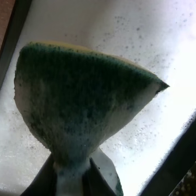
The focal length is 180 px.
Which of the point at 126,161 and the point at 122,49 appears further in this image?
the point at 126,161

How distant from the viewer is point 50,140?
0.074 meters

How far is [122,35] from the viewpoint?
0.149m

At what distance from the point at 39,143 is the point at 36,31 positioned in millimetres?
101

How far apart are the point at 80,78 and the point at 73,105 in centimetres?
1.1

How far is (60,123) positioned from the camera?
0.071 meters

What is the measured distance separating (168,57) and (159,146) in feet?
0.303

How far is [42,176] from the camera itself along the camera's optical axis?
64mm

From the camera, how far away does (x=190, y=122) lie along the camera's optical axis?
0.198m

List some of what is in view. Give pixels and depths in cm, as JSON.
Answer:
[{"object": "green sponge", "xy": [79, 103], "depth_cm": 7.0}]

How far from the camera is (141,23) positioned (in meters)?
0.150

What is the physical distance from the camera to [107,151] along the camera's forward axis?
18.5 cm

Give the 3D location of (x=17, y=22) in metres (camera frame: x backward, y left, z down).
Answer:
(-0.126, 0.061, -0.058)

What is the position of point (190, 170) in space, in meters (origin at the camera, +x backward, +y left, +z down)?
(-0.243, -0.115, 0.092)

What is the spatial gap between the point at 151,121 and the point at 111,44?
0.286ft

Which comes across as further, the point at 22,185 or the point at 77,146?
the point at 22,185

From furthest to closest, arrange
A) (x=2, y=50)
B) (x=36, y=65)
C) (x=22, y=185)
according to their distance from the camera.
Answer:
(x=22, y=185)
(x=2, y=50)
(x=36, y=65)

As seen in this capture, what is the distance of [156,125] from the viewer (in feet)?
0.620
